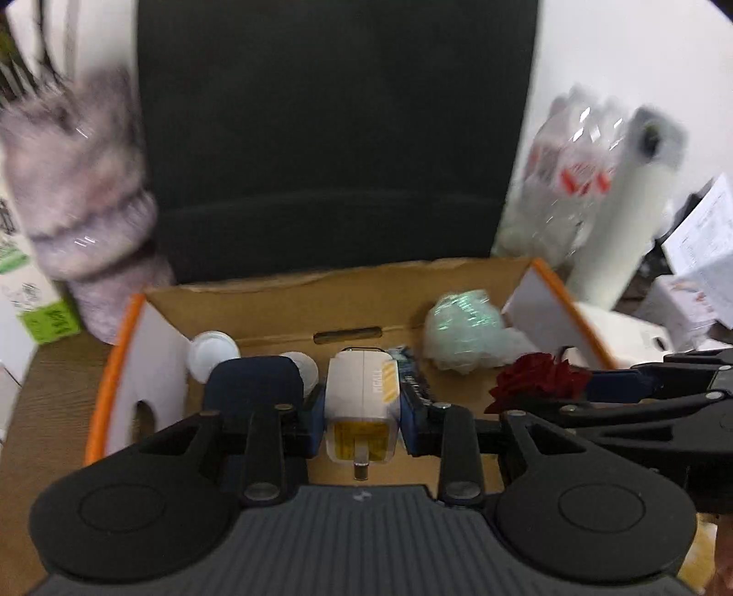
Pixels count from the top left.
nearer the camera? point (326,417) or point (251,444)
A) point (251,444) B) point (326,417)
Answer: A
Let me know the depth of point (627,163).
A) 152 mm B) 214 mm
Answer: B
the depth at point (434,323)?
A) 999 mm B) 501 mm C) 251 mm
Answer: C
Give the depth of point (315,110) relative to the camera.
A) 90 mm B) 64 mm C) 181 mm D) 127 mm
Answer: C
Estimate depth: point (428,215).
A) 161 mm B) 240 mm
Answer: B
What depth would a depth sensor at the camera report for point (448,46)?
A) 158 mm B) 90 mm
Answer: A
